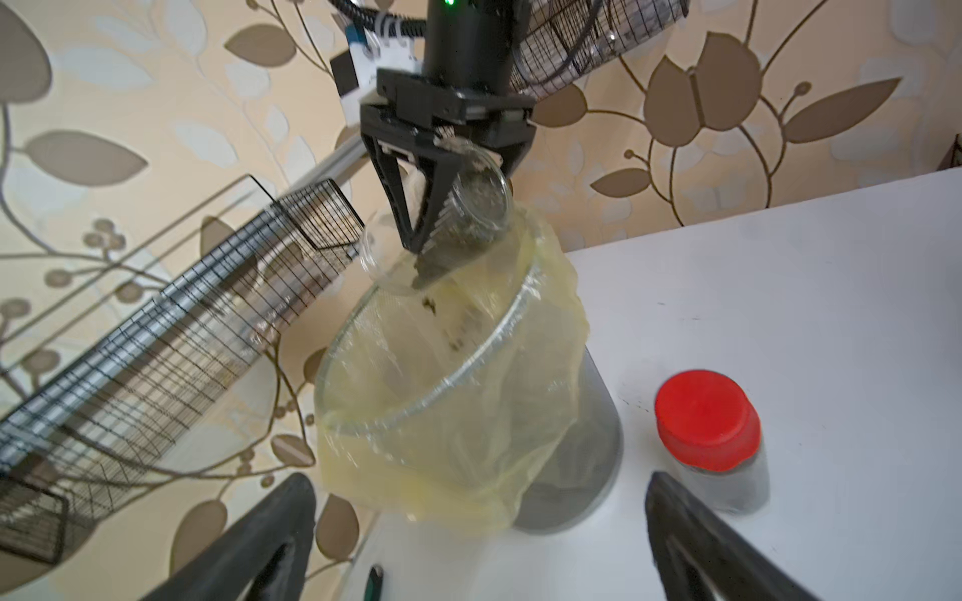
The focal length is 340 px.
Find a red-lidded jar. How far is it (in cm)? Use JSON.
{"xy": [709, 426], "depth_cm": 25.2}
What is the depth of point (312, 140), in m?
0.57
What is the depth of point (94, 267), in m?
0.38
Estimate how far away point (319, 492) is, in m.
0.52
